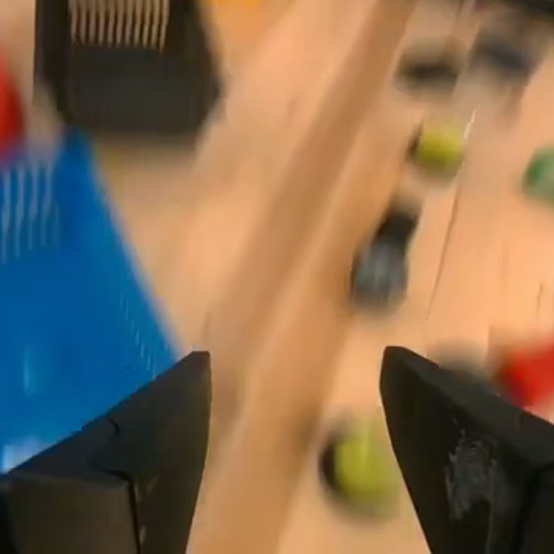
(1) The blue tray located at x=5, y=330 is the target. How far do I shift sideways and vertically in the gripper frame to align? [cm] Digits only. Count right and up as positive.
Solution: -13.7, -5.2
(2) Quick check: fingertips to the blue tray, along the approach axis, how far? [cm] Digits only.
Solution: 12.9
